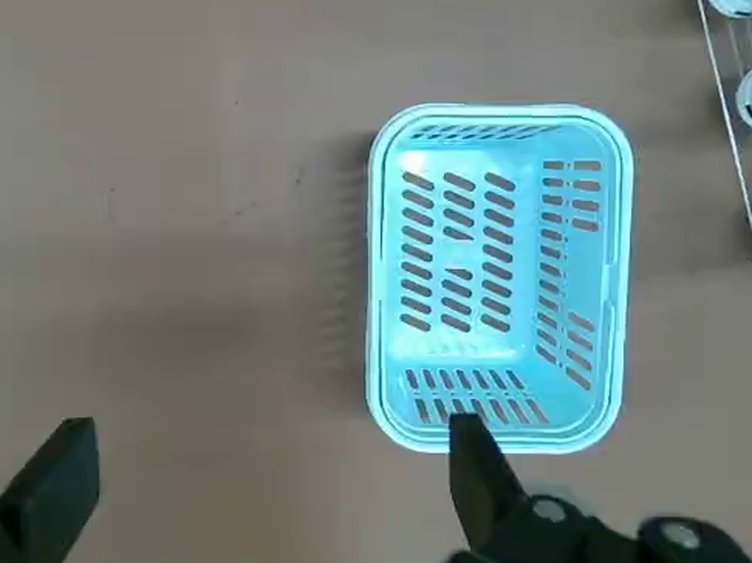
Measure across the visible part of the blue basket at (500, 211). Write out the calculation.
Physical size: about 19.8 cm
Opposite edges: (369, 277), (626, 280)
Apparent size = sqrt((626 - 369)^2 + (280 - 277)^2) = 257 px
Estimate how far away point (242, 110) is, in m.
0.609
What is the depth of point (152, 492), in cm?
64.0
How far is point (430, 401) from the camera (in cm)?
54.0
